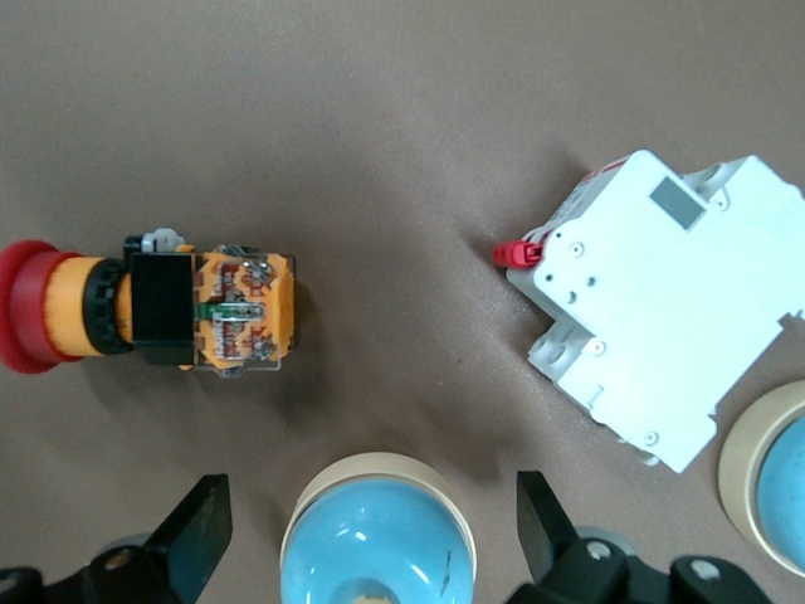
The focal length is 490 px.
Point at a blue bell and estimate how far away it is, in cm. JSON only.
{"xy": [379, 540], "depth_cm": 13.3}
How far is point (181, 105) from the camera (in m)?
0.154
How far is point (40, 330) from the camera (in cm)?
12.7
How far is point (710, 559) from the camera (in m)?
0.097
